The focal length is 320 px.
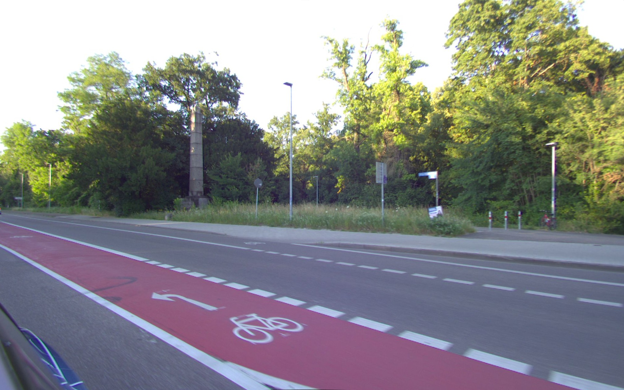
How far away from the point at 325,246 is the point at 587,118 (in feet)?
50.7

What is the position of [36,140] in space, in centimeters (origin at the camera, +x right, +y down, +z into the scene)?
(-5578, -1072, 6683)

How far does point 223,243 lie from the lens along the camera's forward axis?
42.5ft

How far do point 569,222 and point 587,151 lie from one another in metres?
3.59

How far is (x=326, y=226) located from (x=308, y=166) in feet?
139

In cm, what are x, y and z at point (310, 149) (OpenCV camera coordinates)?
(66, -778, 5918)

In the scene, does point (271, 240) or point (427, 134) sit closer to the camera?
point (271, 240)

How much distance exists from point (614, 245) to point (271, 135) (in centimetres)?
6734

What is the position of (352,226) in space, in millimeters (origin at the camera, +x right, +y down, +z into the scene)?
(2355, 1617, 16730)

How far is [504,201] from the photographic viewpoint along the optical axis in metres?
21.0

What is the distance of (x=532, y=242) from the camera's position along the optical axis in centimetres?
1122

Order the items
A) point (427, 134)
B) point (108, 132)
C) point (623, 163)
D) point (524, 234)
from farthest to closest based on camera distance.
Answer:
point (427, 134), point (108, 132), point (623, 163), point (524, 234)

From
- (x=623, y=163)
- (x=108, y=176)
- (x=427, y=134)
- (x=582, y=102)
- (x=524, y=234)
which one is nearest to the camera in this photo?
(x=524, y=234)

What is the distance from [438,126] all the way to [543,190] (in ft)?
99.2

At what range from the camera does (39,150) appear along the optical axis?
6713cm

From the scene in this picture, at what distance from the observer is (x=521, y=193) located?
66.3ft

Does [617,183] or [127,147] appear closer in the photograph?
[617,183]

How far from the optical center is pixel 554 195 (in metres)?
19.4

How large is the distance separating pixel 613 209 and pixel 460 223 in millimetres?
9734

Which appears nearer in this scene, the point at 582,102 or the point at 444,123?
the point at 582,102

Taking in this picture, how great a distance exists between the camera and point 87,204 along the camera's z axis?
157ft

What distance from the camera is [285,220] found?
19.7 meters

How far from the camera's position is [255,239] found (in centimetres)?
1517
